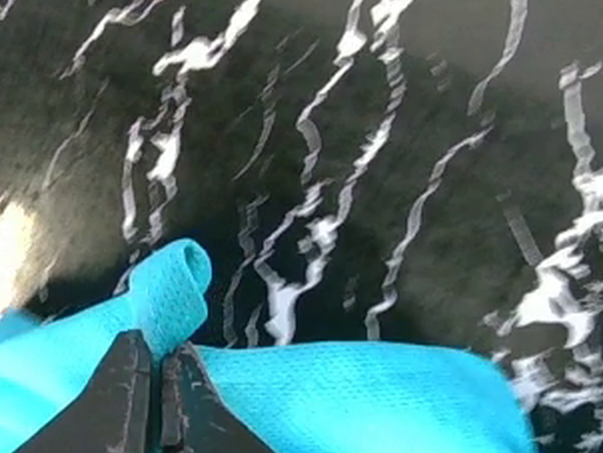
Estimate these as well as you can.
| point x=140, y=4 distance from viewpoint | 28.2 cm. |
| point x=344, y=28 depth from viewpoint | 29.2 cm. |
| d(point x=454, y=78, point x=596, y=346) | 11.6 cm. |
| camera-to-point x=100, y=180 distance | 28.6 cm. |
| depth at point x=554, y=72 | 30.3 cm. |
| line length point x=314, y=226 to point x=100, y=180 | 8.2 cm. |
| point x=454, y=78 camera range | 29.9 cm. |
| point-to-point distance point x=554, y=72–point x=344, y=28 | 7.8 cm. |
